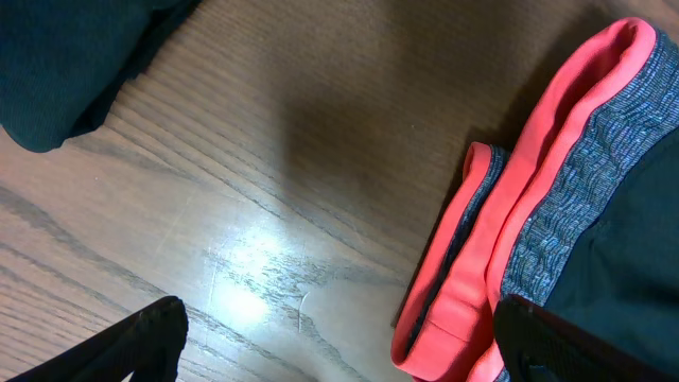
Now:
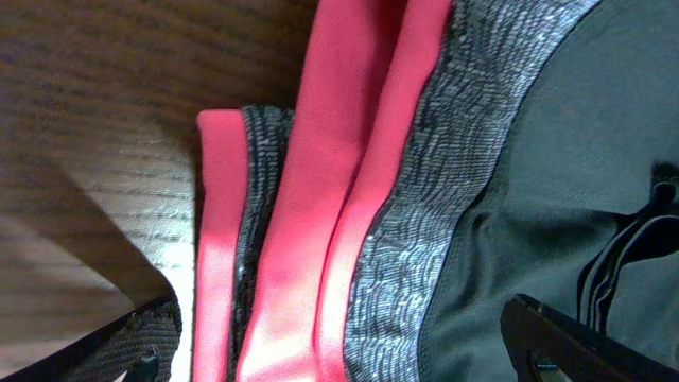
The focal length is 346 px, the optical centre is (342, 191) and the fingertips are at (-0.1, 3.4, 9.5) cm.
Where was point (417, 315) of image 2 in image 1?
[544, 293]
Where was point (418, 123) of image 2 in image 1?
[566, 162]
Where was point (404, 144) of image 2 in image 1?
[558, 170]
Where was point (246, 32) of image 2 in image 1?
[501, 110]
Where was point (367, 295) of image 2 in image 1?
[519, 257]
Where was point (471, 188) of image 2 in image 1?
[590, 212]
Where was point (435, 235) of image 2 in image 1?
[564, 237]
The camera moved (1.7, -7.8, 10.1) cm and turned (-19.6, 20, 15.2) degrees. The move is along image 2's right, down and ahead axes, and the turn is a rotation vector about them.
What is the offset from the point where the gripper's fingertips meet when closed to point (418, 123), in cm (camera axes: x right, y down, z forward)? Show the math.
Same point in image 1: (566, 162)
Lens distortion: small
With the camera's turn undone = (566, 162) rotated by (19.6, -20, -15.2) degrees = (407, 6)
Shift in y = 6 − 123 = -117 px
Pixels from centre = 6 − 191 = -185 px
Depth = (focal length × move down − pixels from centre × move ahead) / shift = (346 × (-7.8) − (-185) × 10.1) / (-117) = (-2698.8 − (-1868.5)) / (-117) = -830.3 / (-117) = 7.1 cm
Right of the camera = (x − centre x) × depth / focal length = (418 − 342) × 7.1 / 346 = 1.6 cm
Down from the camera = (y − centre y) × depth / focal length = (123 − 191) × 7.1 / 346 = -1.4 cm
From the fingertips = (right, down, depth) − fingertips = (1.6, -1.4, 7.1) − (-0.1, 3.4, 9.5) = (1.7, -4.8, -2.4) cm
If I closed now, would that point be between the fingertips? no
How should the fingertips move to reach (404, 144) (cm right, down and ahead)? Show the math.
Same point in image 1: (558, 170)
Lens distortion: small
With the camera's turn undone = (558, 170) rotated by (19.6, -20, -15.2) degrees = (401, 15)
Shift in y = 15 − 144 = -129 px
Pixels from centre = 15 − 191 = -176 px
Depth = (focal length × move down − pixels from centre × move ahead) / shift = (346 × (-7.8) − (-176) × 10.1) / (-129) = (-2698.8 − (-1777.6)) / (-129) = -921.2 / (-129) = 7.1 cm
Right of the camera = (x − centre x) × depth / focal length = (404 − 342) × 7.1 / 346 = 1.3 cm
Down from the camera = (y − centre y) × depth / focal length = (144 − 191) × 7.1 / 346 = -1.0 cm
From the fingertips = (right, down, depth) − fingertips = (1.3, -1.0, 7.1) − (-0.1, 3.4, 9.5) = (1.4, -4.4, -2.4) cm
If I closed now, would that point be between the fingertips? no
